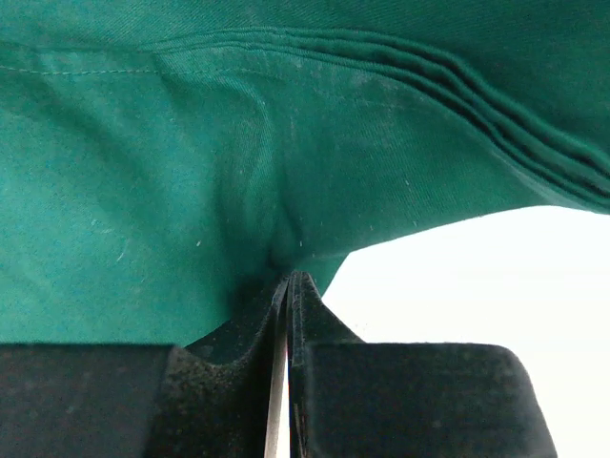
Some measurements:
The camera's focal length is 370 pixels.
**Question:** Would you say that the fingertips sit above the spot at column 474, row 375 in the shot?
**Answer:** yes

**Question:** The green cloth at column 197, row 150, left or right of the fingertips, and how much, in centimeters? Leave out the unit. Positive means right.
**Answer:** -3.7

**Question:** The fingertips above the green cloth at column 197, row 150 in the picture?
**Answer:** no

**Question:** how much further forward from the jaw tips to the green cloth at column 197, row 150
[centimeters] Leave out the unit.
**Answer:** 4.1

